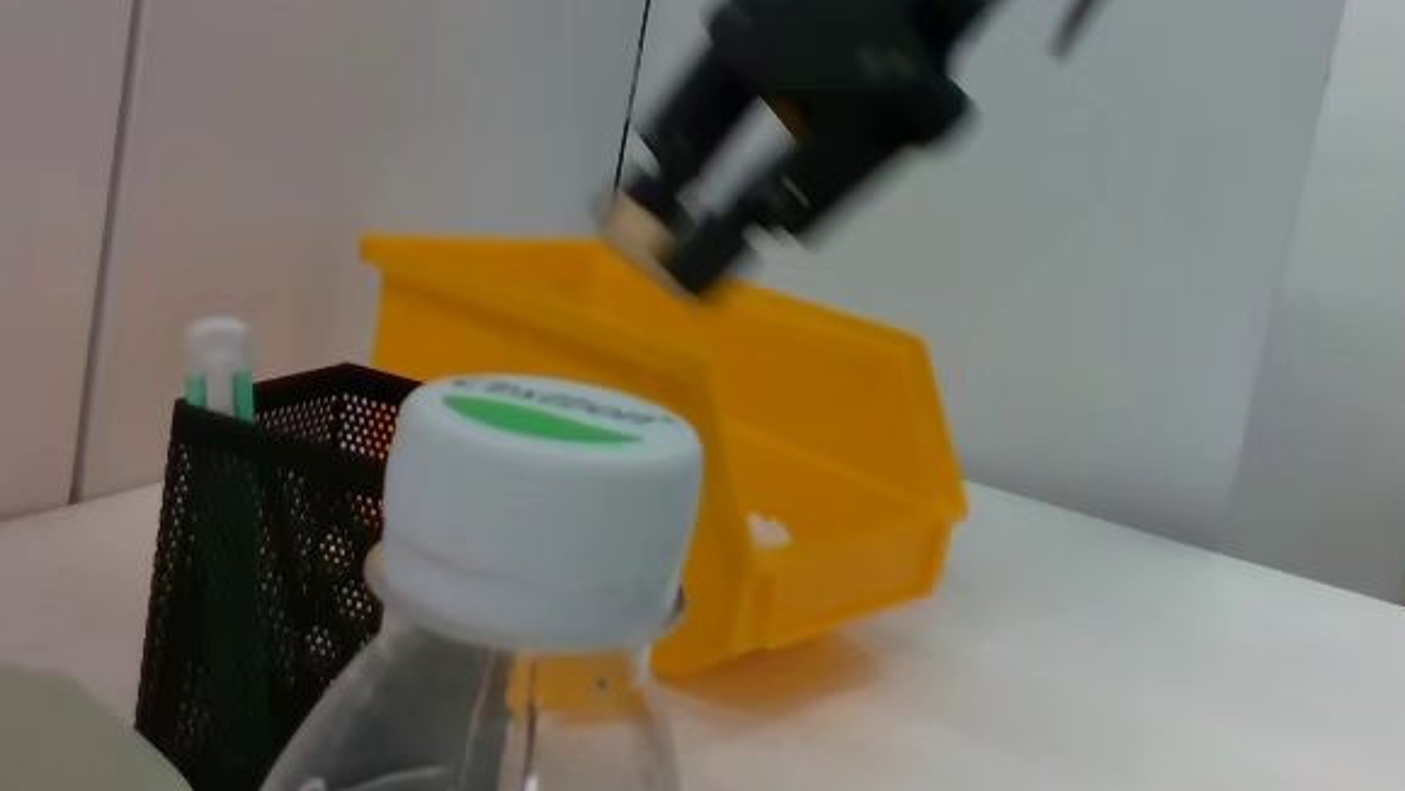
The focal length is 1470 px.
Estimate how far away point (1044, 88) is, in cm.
88.9
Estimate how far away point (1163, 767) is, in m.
0.530
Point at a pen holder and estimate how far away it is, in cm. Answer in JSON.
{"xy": [260, 612], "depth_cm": 36.3}
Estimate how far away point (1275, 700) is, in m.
0.619
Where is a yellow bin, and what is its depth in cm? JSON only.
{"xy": [833, 498], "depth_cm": 62.8}
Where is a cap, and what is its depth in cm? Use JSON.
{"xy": [542, 498], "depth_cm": 12.9}
